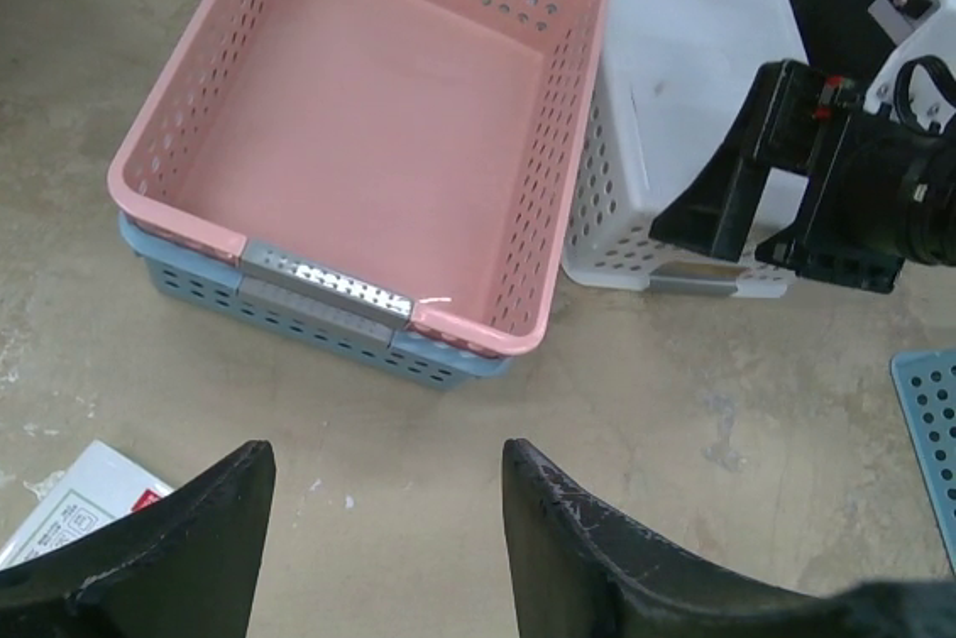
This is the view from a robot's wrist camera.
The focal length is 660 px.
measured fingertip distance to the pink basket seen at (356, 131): 32.6 centimeters.
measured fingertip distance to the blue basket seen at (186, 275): 21.8 centimeters.
